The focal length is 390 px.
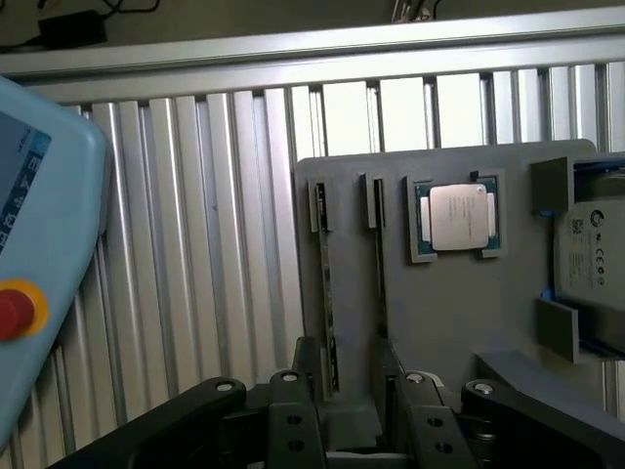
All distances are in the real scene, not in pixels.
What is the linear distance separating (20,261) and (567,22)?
39.6cm

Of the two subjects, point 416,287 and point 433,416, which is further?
point 416,287

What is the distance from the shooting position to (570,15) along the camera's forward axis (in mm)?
265

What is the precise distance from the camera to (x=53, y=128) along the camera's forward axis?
23.2cm

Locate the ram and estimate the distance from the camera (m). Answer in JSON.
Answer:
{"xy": [328, 295], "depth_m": 0.256}

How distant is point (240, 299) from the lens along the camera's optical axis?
27.7cm

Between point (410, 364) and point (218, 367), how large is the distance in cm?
13.8

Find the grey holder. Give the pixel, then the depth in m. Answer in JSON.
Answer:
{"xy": [443, 313], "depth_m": 0.268}

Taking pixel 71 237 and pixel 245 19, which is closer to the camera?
pixel 71 237

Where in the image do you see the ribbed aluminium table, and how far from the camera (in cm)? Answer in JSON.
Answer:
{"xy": [195, 243], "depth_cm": 27.5}

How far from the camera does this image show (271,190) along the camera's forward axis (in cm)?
27.5

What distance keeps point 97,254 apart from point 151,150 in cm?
8.4

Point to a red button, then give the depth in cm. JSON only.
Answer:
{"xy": [16, 313], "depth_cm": 22.0}

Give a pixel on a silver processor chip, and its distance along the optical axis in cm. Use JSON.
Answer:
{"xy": [454, 216], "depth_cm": 25.0}

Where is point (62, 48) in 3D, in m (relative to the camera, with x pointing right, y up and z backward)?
(-0.711, 0.545, -1.087)

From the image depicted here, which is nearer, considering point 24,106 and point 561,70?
point 24,106

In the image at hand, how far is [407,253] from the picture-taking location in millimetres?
265

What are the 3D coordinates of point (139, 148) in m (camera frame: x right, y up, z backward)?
(-0.122, 0.065, -0.271)

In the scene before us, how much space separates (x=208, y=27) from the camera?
1.090 m

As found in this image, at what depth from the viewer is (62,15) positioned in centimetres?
108.5

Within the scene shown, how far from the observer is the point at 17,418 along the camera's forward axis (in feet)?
0.827

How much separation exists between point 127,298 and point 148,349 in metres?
0.040
